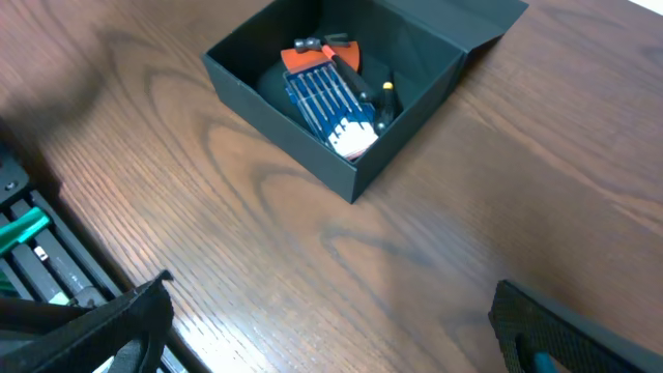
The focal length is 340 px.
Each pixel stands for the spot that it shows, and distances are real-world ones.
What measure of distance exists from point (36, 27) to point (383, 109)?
1.583ft

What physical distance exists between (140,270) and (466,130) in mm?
377

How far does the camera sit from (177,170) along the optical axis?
36.2 centimetres

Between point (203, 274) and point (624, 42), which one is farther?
point (624, 42)

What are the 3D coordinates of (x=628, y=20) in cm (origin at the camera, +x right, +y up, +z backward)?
(42.8, 23.5, -47.7)

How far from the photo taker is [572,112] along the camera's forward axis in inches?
15.94

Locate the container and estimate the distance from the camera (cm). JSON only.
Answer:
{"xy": [312, 167], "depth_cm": 34.4}

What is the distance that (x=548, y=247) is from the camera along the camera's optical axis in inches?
13.07

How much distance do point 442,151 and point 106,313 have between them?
359 mm

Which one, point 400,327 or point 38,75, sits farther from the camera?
point 38,75

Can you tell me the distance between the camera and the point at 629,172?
0.370 m

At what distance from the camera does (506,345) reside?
86 mm

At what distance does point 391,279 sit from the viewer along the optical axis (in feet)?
1.039

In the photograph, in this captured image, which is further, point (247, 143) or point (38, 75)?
point (38, 75)

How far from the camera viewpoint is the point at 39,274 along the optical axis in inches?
11.60

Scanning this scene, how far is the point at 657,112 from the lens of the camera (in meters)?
0.407

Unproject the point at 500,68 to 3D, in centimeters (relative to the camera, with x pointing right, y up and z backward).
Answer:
(22.4, 15.1, -43.4)

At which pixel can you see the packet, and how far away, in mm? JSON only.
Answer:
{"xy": [326, 98], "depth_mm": 369}

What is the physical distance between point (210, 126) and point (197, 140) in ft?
0.073
